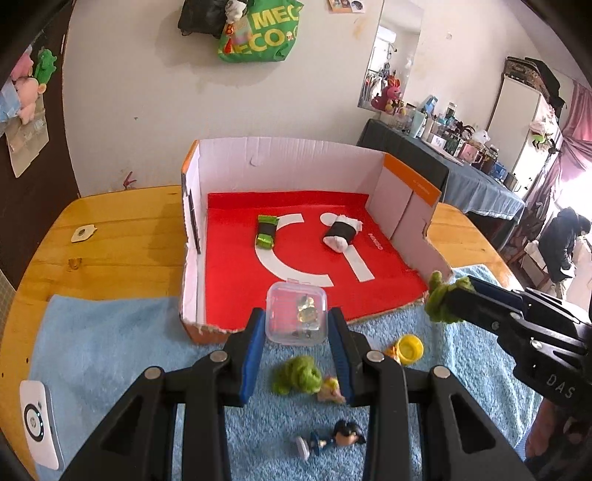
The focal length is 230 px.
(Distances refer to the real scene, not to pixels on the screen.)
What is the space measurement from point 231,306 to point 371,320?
14.3 centimetres

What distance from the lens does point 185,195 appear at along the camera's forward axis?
175mm

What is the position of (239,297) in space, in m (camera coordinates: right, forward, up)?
(-0.056, 0.216, -0.040)

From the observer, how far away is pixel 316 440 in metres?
0.124

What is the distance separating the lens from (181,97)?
2.665ft

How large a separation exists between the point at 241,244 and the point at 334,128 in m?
1.175

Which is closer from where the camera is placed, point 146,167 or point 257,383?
point 257,383

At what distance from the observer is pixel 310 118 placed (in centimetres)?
107.7

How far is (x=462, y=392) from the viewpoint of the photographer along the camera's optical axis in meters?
0.050

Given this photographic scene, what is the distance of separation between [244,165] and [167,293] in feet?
0.615

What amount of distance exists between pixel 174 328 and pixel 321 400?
14.4 centimetres

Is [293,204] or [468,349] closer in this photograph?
[468,349]

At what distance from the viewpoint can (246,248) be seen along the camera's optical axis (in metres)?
0.267

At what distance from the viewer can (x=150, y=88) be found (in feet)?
2.343

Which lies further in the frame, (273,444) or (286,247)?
(286,247)

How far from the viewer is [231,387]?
67mm

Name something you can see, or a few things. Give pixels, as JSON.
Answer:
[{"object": "clear plastic box", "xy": [297, 315]}]

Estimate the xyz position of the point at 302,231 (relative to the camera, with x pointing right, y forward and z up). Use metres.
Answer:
(0.007, 0.308, 0.035)
